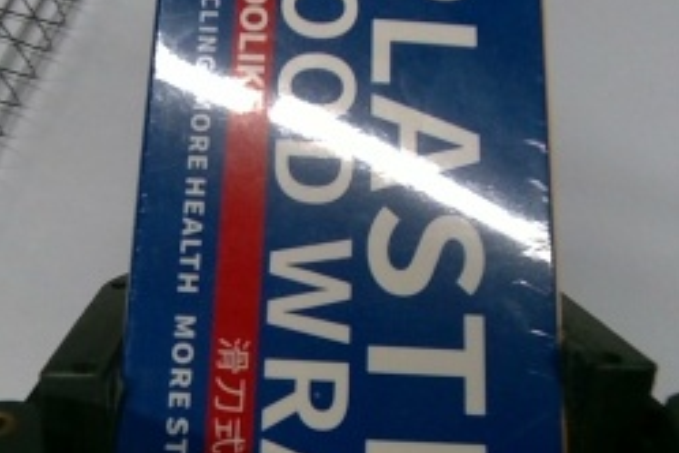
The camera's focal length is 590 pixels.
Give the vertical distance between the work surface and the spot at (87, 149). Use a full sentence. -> Relative to the work surface, the height of the spot at (87, 149) is 0 mm.
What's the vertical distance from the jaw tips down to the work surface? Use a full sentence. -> To bring its tips level with the work surface, the hand must descend 92 mm.
